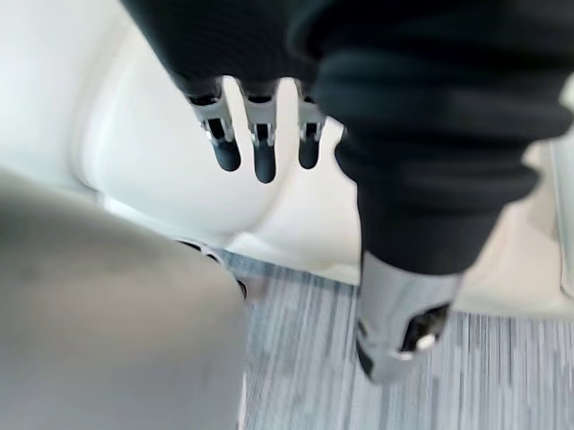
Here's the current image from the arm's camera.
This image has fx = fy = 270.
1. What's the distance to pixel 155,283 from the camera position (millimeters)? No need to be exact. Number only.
149
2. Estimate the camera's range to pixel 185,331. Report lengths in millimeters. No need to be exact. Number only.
154
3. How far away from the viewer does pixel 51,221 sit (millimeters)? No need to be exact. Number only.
131
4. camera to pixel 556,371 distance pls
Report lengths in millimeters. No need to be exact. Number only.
1193
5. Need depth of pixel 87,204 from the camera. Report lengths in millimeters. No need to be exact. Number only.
153
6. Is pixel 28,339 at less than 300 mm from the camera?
Yep.
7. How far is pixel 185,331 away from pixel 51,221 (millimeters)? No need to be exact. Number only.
86
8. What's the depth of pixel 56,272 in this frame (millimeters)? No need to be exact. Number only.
125
